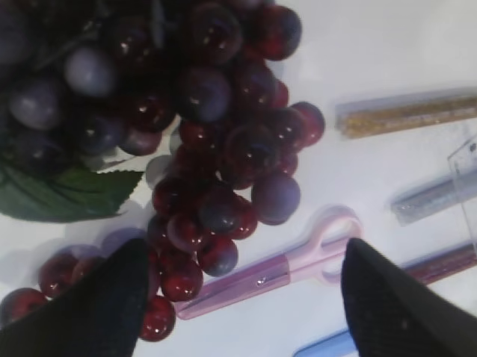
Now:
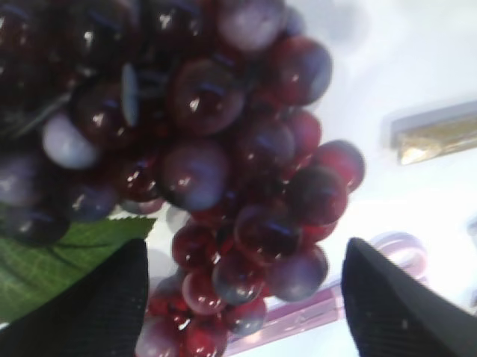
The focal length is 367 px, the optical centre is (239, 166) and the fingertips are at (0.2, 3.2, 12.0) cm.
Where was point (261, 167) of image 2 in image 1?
[253, 100]
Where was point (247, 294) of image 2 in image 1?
[229, 224]
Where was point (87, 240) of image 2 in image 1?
[81, 187]
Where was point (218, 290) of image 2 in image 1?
[204, 220]
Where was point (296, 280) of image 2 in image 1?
[278, 198]
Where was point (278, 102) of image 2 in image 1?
[260, 57]
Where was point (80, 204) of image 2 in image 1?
[95, 129]
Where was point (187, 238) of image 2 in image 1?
[166, 189]
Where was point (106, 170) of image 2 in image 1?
[118, 103]
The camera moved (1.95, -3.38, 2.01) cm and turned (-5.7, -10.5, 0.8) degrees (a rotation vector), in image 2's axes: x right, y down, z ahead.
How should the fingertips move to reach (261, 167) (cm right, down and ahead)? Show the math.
Match in image 1: (253, 100)
Lens distortion: small
Corrected for the turn = (253, 100) rotated by (5.7, 10.5, -0.8) degrees = (322, 59)
Disparity in y = 59 - 167 = -108 px
Pixels from centre = 59 - 166 = -107 px
Depth = (focal length * move down - pixels from centre * move ahead) / disparity = (367 * (-3.38) - (-107) * 2.01) / (-108) = (-1240.46 - (-215.07)) / (-108) = -1025.39 / (-108) = 9.5 cm
Right of the camera = (x - centre x) * depth / focal length = (261 - 239) * 9.5 / 367 = 0.6 cm
Down from the camera = (y - centre y) * depth / focal length = (167 - 166) * 9.5 / 367 = 0.0 cm
Offset = (right, down, depth) - fingertips = (0.6, 0.0, 9.5) - (0.2, 3.2, 12.0) = (0.4, -3.2, -2.5) cm
Between the fingers? no
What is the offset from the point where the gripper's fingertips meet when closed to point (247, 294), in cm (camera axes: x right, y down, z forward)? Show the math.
Match in image 1: (229, 224)
Lens distortion: small
Corrected for the turn = (229, 224) rotated by (5.7, 10.5, -0.8) degrees = (297, 187)
Disparity in y = 187 - 294 = -107 px
Pixels from centre = 187 - 166 = 21 px
Depth = (focal length * move down - pixels from centre * move ahead) / disparity = (367 * (-3.38) - 21 * 2.01) / (-107) = (-1240.46 - 42.21) / (-107) = -1282.67 / (-107) = 12.0 cm
Right of the camera = (x - centre x) * depth / focal length = (247 - 239) * 12.0 / 367 = 0.3 cm
Down from the camera = (y - centre y) * depth / focal length = (294 - 166) * 12.0 / 367 = 4.2 cm
Offset = (right, down, depth) - fingertips = (0.3, 4.2, 12.0) - (0.2, 3.2, 12.0) = (0.1, 1.0, 0.0) cm
Between the fingers? yes
